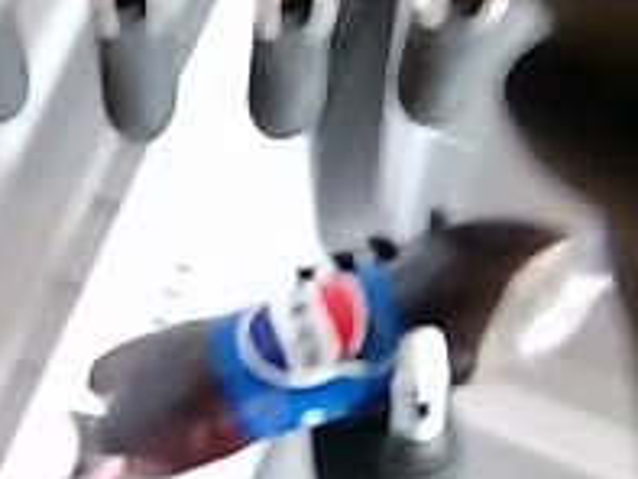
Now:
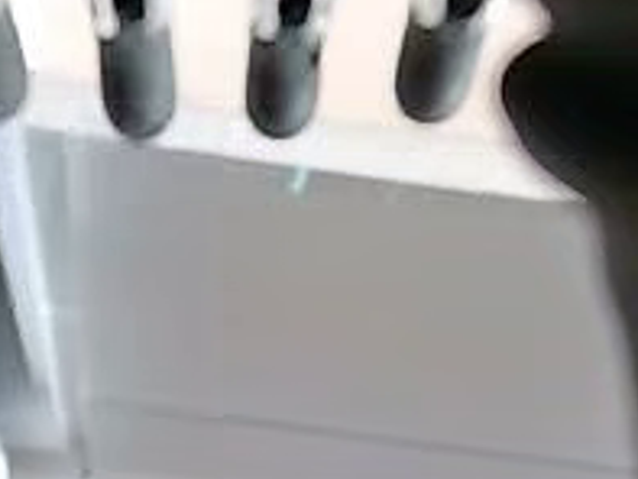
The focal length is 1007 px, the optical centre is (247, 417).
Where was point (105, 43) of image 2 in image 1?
on the gripper
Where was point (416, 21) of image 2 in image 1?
on the gripper
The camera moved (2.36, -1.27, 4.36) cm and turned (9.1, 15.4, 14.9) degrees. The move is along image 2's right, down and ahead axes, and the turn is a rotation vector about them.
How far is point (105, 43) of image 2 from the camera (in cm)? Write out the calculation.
In image 1: it moves with the camera, so can't triangulate
Estimated depth ≈ 15.6 cm
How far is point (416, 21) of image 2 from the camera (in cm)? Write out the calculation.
In image 1: it moves with the camera, so can't triangulate
Estimated depth ≈ 15.2 cm
